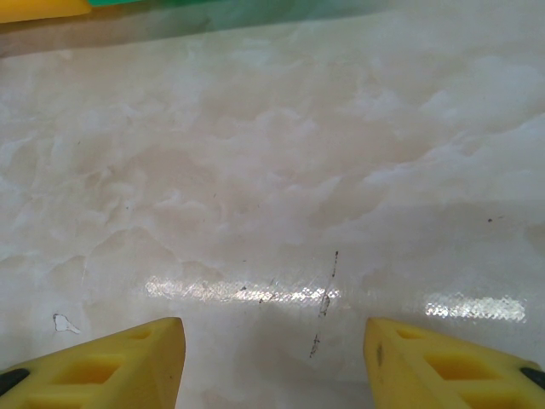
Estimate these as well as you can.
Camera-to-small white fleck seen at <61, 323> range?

6 inches.

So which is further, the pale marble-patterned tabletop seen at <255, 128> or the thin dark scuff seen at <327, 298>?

The pale marble-patterned tabletop.

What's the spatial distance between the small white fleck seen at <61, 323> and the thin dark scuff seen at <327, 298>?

5 inches.

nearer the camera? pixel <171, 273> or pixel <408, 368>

Pixel <408, 368>.

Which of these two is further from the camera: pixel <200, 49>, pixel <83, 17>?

Pixel <83, 17>.

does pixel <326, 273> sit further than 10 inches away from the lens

No.

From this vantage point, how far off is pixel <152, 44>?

7 inches.

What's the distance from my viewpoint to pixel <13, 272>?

6 inches.

